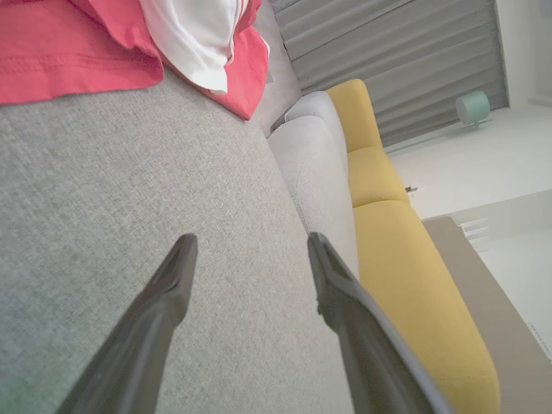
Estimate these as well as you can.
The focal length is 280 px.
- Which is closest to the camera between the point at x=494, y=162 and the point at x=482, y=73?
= point at x=494, y=162
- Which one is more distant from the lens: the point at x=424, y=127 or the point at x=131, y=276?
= point at x=424, y=127
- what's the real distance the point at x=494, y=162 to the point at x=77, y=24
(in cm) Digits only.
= 285.3
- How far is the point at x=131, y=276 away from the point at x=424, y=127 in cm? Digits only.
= 403.3
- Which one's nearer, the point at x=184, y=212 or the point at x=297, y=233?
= point at x=184, y=212
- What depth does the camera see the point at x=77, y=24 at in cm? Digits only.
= 12.2
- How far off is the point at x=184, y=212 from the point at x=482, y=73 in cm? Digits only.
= 409.2
